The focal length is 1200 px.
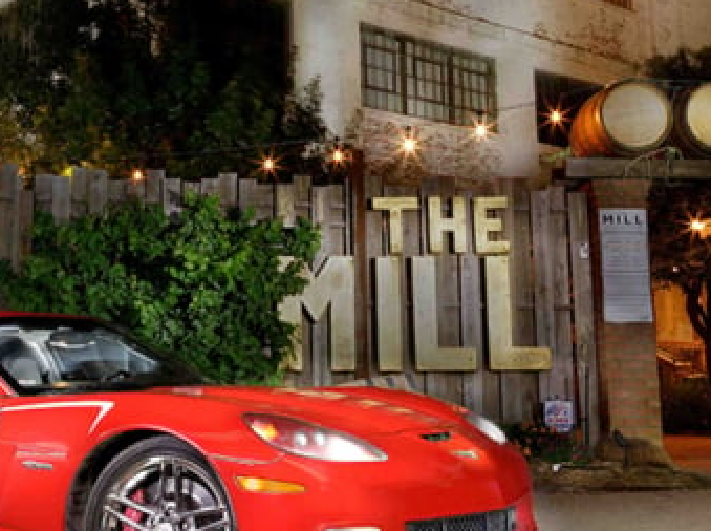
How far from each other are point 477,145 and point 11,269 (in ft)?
46.5

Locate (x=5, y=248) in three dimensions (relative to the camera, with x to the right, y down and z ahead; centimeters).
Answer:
(-277, -13, 931)

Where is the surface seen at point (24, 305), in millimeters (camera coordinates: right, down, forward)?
(-2472, 301, 8805)

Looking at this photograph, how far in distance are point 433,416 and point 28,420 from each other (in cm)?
167

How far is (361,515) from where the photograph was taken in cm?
431

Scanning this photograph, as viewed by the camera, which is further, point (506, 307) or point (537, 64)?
point (537, 64)

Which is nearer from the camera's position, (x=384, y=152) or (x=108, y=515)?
(x=108, y=515)

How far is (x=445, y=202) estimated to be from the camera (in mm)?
10689

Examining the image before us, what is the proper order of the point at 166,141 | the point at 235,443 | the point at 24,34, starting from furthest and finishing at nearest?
the point at 24,34
the point at 166,141
the point at 235,443

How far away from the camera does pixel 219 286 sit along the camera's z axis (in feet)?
29.4

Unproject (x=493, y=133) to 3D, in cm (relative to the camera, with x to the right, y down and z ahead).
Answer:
(257, -248, 2256)

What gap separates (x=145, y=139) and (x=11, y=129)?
1987mm

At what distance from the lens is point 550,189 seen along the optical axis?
10740 mm

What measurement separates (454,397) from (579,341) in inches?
46.6

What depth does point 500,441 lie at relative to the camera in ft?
17.1

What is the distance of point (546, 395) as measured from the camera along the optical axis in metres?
10.5

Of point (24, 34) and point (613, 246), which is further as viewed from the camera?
point (24, 34)

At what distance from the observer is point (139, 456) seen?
455 centimetres

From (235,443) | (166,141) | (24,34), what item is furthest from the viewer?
(24,34)

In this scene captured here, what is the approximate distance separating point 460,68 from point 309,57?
3908 millimetres

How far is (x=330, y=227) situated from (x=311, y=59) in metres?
9.41

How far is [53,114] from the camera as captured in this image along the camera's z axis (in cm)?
1368

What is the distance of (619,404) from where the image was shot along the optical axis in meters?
10.4
